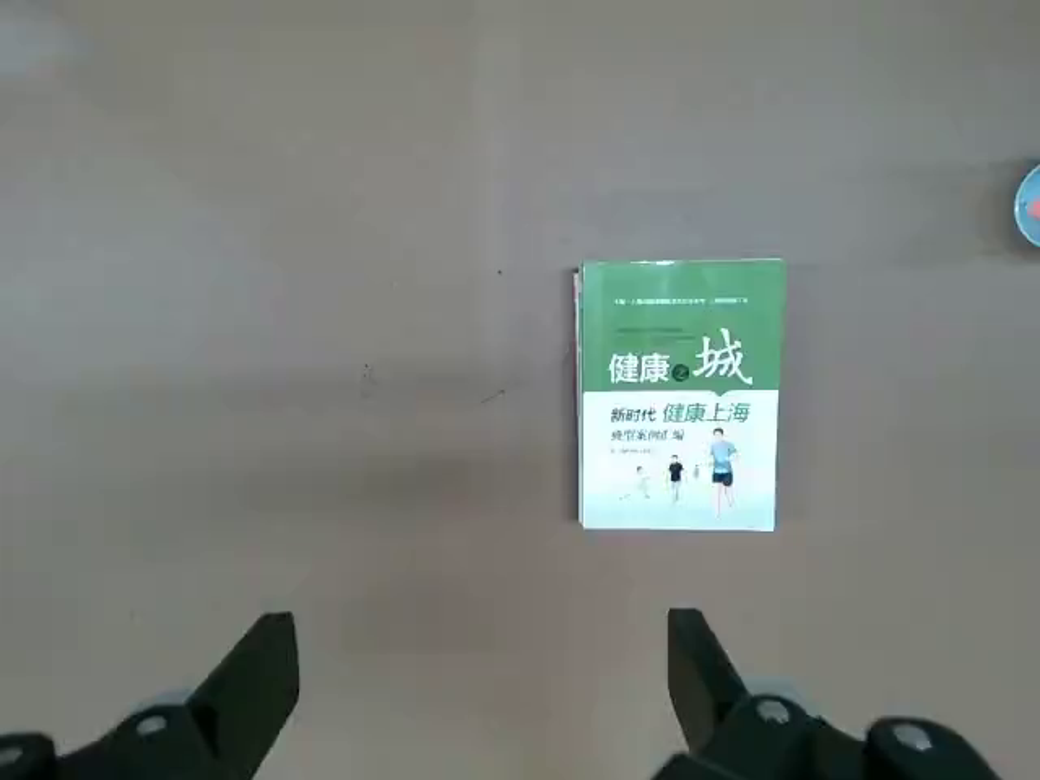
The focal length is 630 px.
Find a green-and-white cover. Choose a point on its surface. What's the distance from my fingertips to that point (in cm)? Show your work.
Where the fingertips would meet: at (487, 613), depth ≈ 15.6 cm
Green-and-white cover: at (680, 353), depth ≈ 55.0 cm
Ahead = object depth − fingertip depth = 55.0 − 15.6 = 39.4 cm
Right of the fingertips ≈ 14.6 cm
Down from the fingertips ≈ -8.9 cm
Distance = √(ahead² + right² + down²) = √(39.4² + 14.6² + (-8.9)²) = 43.0 cm
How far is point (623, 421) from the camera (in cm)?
56.1
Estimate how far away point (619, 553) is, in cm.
61.8
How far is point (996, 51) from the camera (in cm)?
54.5
